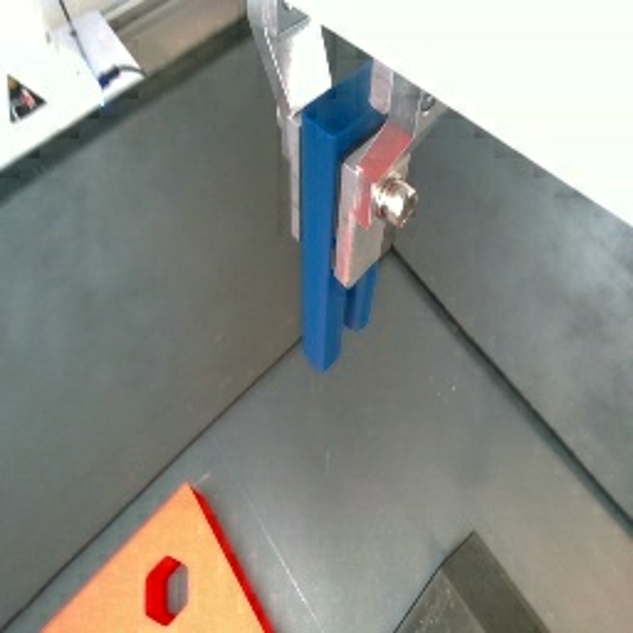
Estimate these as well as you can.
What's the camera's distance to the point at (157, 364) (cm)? 34.2
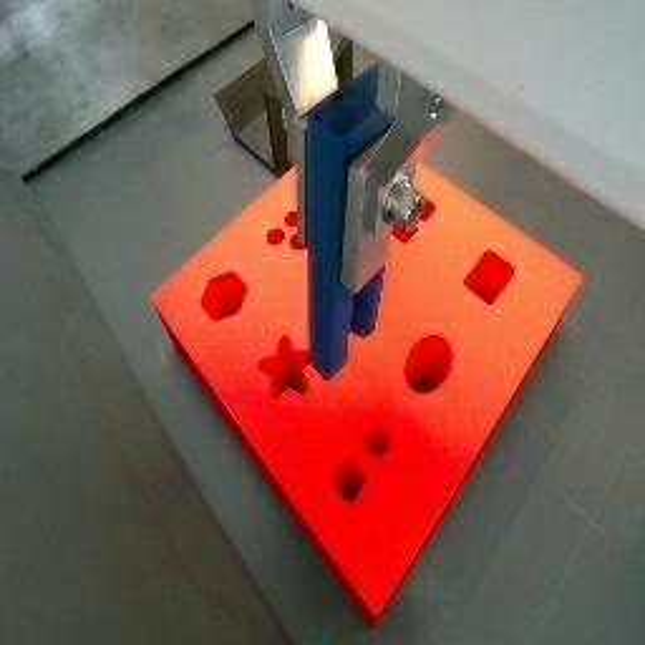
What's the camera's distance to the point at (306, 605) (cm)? 24.6
